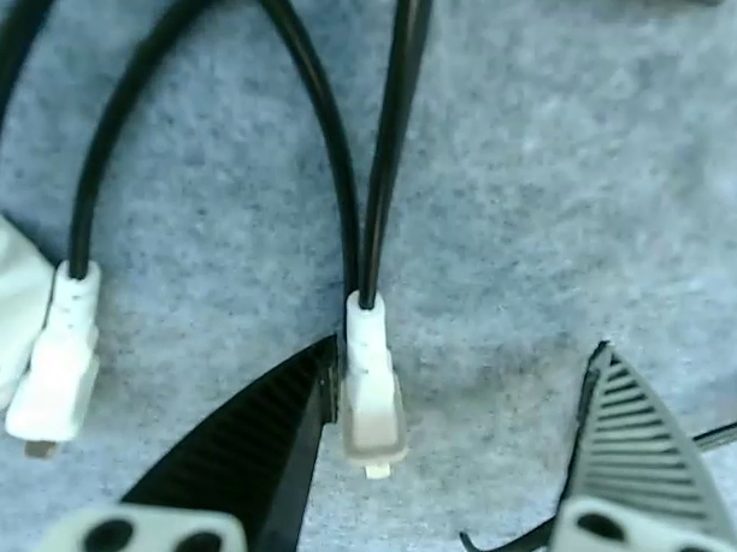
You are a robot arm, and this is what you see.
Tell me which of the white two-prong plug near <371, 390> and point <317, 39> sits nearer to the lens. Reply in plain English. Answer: Of the white two-prong plug near <371, 390> and point <317, 39>, the camera is closer to point <317, 39>.
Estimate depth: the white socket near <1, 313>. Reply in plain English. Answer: Along the camera's viewing axis, the white socket near <1, 313> is 10.0 cm out.
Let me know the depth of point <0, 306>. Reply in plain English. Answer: From where the picture was taken, point <0, 306> is about 9.9 cm away.
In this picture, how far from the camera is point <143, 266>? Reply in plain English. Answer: Looking through the camera, point <143, 266> is about 11.1 cm away.
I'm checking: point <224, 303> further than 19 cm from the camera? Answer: no
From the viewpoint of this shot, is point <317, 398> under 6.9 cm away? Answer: no
